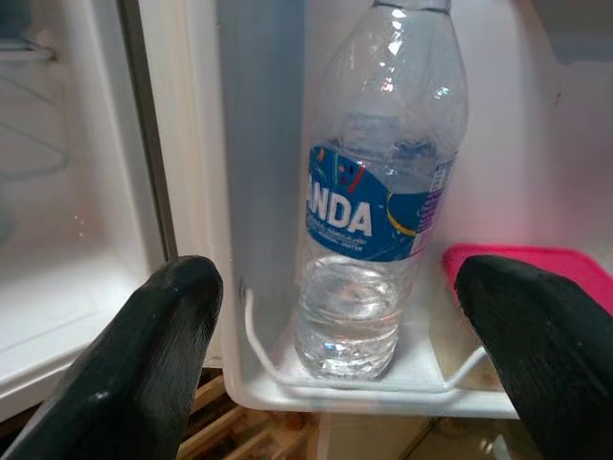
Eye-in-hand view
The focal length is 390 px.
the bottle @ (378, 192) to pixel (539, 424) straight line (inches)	3.8
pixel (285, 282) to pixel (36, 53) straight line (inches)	10.9
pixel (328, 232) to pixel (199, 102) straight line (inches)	2.9
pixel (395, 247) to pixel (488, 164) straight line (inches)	3.0
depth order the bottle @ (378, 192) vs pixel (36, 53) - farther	pixel (36, 53)
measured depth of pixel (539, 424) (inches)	2.8
